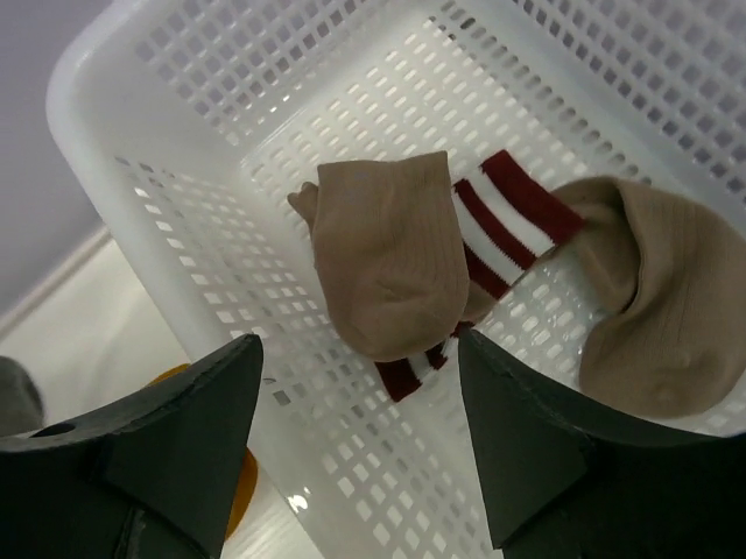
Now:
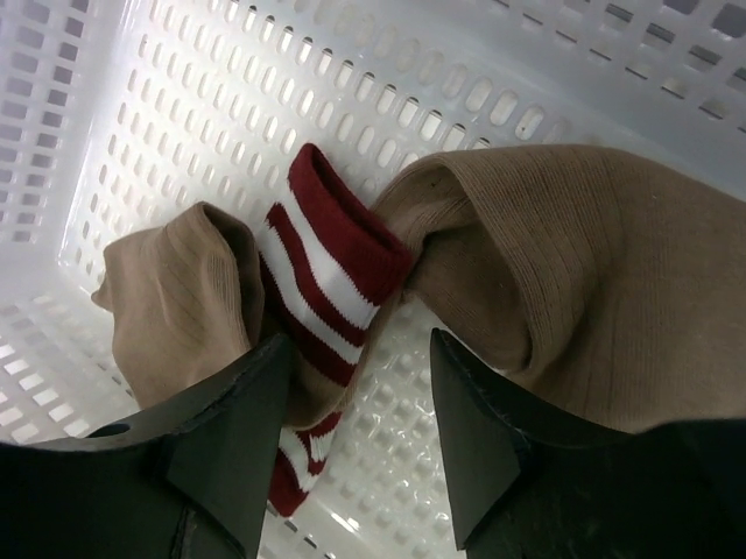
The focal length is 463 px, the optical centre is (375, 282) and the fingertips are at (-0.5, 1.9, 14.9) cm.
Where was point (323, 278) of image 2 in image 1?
[510, 224]
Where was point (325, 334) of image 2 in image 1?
[497, 260]
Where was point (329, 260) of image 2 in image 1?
[518, 216]
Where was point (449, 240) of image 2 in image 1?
[593, 228]
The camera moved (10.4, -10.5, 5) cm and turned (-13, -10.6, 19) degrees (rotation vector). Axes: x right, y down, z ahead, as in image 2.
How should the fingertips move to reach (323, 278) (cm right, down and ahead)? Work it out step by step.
In image 1: (510, 224)
Lens distortion: small
With the camera's turn undone = (510, 224) rotated by (13, 10.6, -19) degrees = (572, 41)
Disparity in x = 572 - 323 = 249 px
Pixels from centre = 572 - 375 = 197 px
Depth = (focal length × move right - pixels from centre × move ahead) / disparity = (463 × 10.4 - 197 × 5) / 249 = (4815.2 - 985) / 249 = 3830.2 / 249 = 15.4 cm
Right of the camera = (x - centre x) × depth / focal length = (323 - 375) × 15.4 / 463 = -1.7 cm
Down from the camera = (y - centre y) × depth / focal length = (278 - 282) × 15.4 / 463 = -0.1 cm
From the fingertips = (right, down, depth) - fingertips = (-1.7, -0.1, 15.4) - (-0.5, 1.9, 14.9) = (-1.2, -2.0, 0.5) cm
Is that point where the fingertips would close? no
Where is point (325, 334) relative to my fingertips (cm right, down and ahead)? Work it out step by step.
In image 1: (497, 260)
Lens distortion: small
With the camera's turn undone = (497, 260) rotated by (13, 10.6, -19) degrees = (567, 89)
Disparity in y = 89 - 334 = -245 px
Pixels from centre = 89 - 282 = -193 px
Depth = (focal length × move down - pixels from centre × move ahead) / disparity = (463 × (-10.5) - (-193) × 5) / (-245) = (-4861.5 - (-965)) / (-245) = -3896.5 / (-245) = 15.9 cm
Right of the camera = (x - centre x) × depth / focal length = (325 - 375) × 15.9 / 463 = -1.7 cm
Down from the camera = (y - centre y) × depth / focal length = (334 - 282) × 15.9 / 463 = 1.8 cm
From the fingertips = (right, down, depth) - fingertips = (-1.7, 1.8, 15.9) - (-0.5, 1.9, 14.9) = (-1.2, -0.1, 1.0) cm
Is that point where the fingertips would close? maybe
